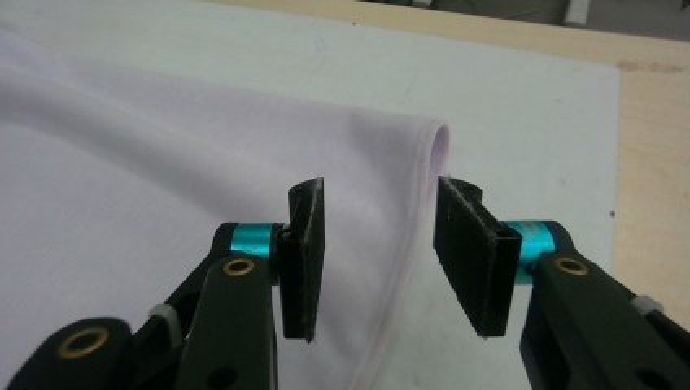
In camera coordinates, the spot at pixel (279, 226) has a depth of 3.2 in.
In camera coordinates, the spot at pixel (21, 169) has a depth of 9.0 in.
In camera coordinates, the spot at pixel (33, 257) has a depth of 7.4 in.
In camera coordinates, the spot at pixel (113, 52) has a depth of 12.1 in.
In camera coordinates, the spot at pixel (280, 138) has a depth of 8.7 in.
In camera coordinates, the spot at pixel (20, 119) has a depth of 10.3 in.
